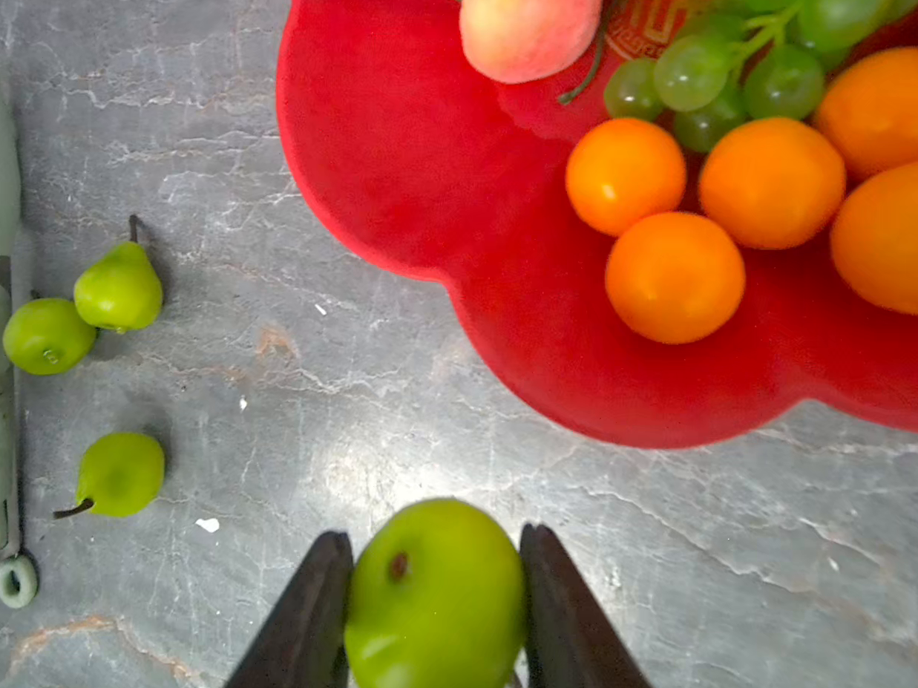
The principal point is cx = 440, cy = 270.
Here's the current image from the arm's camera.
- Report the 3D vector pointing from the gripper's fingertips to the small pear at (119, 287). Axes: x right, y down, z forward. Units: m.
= (-0.126, -0.044, 0.103)
